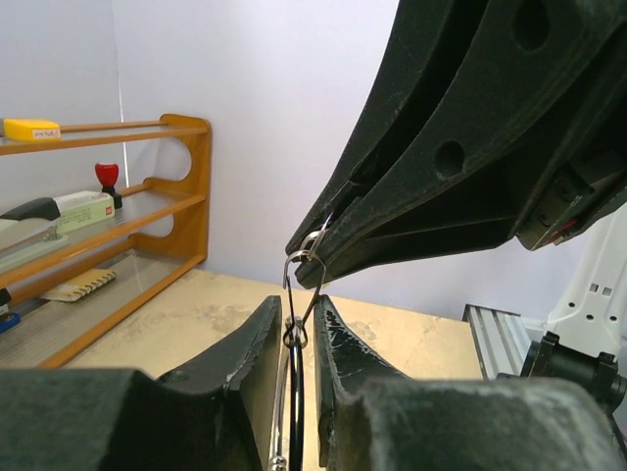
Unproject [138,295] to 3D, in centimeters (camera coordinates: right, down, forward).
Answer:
(-32.1, 10.2, 67.7)

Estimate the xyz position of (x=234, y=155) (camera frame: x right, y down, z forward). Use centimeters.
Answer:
(-16.6, -16.5, 75.5)

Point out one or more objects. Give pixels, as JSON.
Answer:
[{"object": "thin wire link", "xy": [306, 280]}, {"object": "keyring", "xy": [292, 377]}]

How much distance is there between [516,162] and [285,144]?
64.9cm

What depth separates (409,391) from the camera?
3.3cm

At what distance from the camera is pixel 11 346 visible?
52.5cm

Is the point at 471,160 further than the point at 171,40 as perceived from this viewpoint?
No

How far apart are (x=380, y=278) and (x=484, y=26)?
2.365 ft

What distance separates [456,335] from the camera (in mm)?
660

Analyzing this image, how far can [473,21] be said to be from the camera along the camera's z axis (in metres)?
0.08

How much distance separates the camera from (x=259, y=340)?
0.313 feet

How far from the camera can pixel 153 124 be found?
2.328 feet

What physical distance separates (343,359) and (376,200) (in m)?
0.05

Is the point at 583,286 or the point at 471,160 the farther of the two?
the point at 583,286

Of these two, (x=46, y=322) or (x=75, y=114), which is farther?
(x=75, y=114)

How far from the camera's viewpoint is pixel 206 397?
4.1 cm

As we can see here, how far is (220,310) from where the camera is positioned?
659 mm

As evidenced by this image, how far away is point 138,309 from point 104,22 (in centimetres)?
53.1
